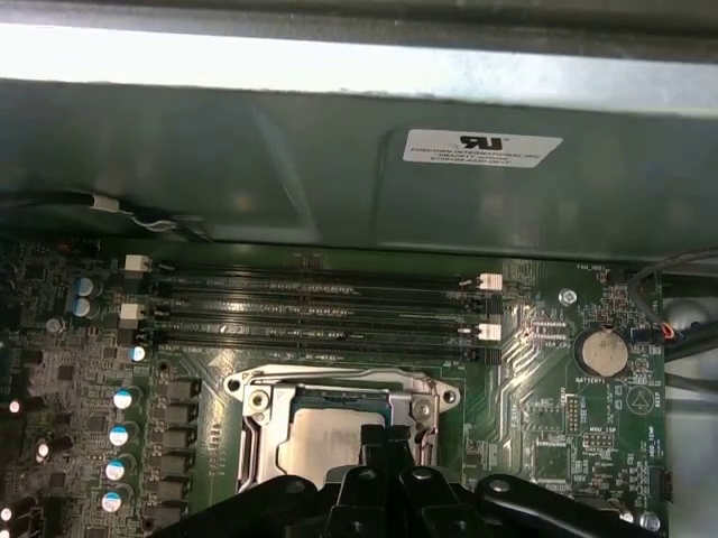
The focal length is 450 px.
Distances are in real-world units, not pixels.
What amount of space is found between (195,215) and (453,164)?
0.366 ft

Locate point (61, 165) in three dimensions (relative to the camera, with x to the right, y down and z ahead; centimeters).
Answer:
(-8.2, -3.0, 12.3)

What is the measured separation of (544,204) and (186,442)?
166 mm

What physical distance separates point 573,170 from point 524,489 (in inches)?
3.01

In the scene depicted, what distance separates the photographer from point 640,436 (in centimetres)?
19.3

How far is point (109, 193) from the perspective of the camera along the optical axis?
0.491 feet

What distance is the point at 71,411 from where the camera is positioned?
7.57 inches

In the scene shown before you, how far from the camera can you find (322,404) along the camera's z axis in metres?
0.188

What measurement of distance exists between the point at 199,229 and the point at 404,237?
0.090 meters

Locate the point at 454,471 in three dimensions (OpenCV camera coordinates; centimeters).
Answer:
(4.2, 8.5, 19.0)

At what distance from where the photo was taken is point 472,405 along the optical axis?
0.194 metres

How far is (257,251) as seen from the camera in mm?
201

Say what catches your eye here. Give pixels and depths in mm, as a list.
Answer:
- cover (342, 387): 191 mm
- coin battery (600, 353): 191 mm
- cpu (327, 443): 184 mm

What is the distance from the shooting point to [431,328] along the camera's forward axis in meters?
0.195

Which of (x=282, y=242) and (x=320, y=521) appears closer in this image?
(x=320, y=521)

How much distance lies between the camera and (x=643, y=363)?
197 millimetres

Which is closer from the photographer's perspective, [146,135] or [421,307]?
[146,135]

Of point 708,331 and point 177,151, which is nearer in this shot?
point 177,151
